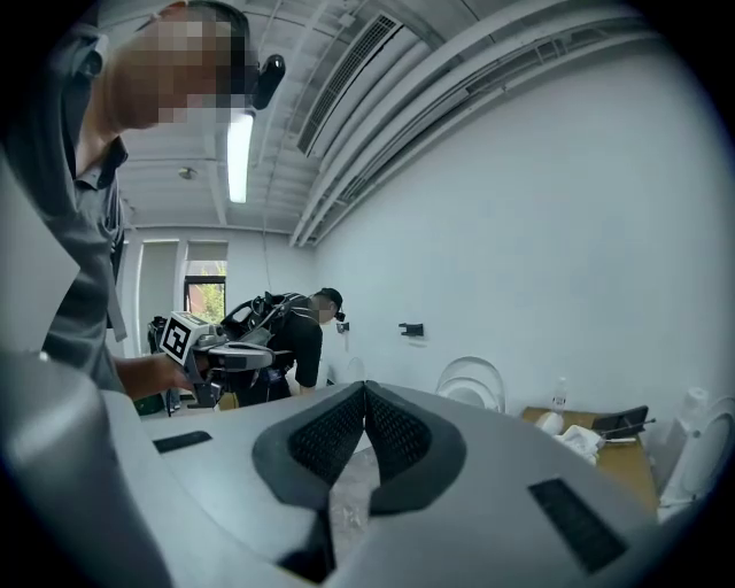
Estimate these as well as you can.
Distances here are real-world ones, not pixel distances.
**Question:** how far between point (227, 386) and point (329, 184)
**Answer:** The distance is about 72 in.

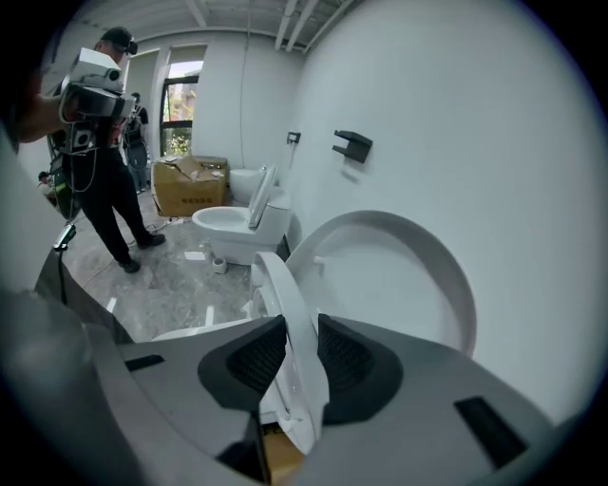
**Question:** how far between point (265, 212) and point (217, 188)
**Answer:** The distance is about 39 in.

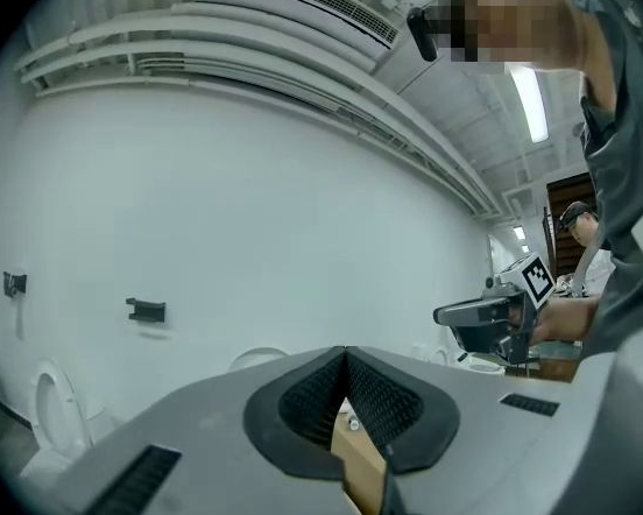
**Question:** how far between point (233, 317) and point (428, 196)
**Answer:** The distance is about 86 in.

